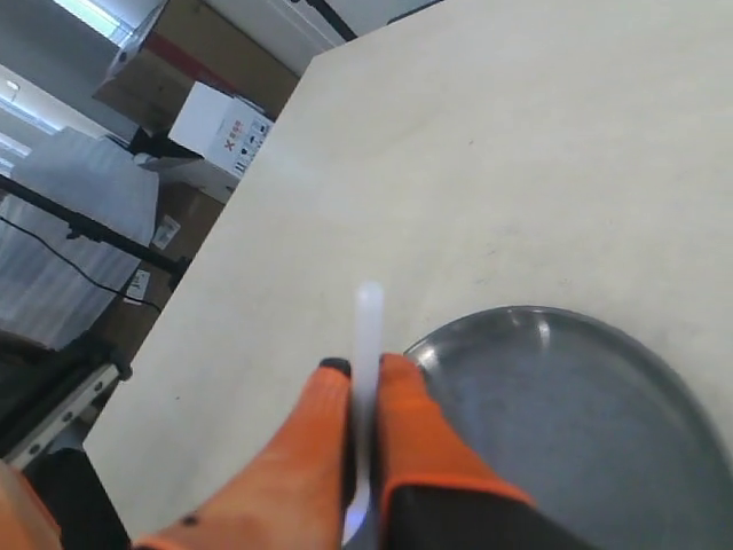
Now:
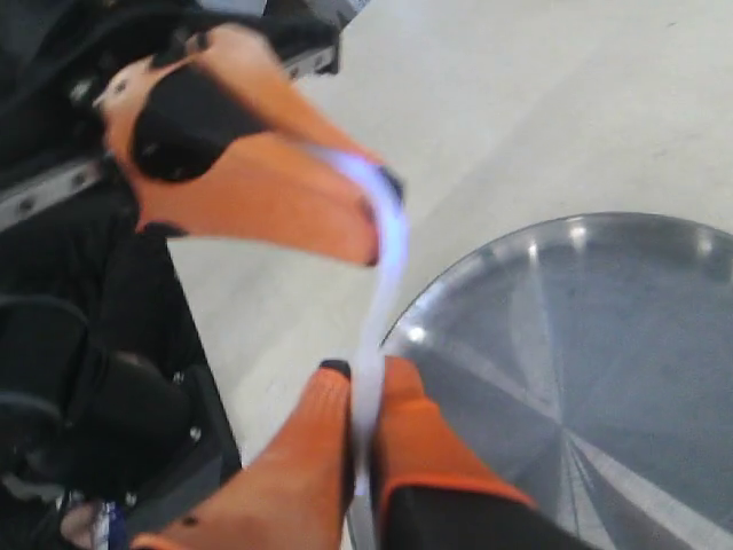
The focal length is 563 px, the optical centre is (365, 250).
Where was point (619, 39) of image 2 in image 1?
[442, 155]
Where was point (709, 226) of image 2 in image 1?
[549, 296]
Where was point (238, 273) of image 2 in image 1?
[173, 469]
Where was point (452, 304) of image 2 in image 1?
hidden
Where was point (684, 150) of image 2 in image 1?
[513, 236]
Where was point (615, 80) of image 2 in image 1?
[448, 190]
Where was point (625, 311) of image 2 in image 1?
[508, 395]
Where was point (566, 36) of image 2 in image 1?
[402, 161]
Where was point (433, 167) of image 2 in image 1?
[327, 306]
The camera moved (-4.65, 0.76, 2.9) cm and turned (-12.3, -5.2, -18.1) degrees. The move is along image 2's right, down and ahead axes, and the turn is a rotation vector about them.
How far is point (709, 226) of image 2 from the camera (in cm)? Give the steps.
Match in image 1: (549, 296)
Lens distortion: small
With the camera's turn undone = (549, 296) rotated by (12.3, 5.2, 18.1) degrees = (600, 241)
Shift in x = 600 - 709 = -109 px
Pixels from centre = 600 - 365 = 235 px
Depth = (focal length * move right - pixels from centre * move ahead) / shift = (563 * (-4.65) - 235 * 2.9) / (-109) = (-2617.95 - 681.5) / (-109) = -3299.45 / (-109) = 30.3 cm
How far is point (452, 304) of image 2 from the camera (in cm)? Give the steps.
Match in image 1: hidden, so can't triangulate
Depth by eye ≈ 37.1 cm
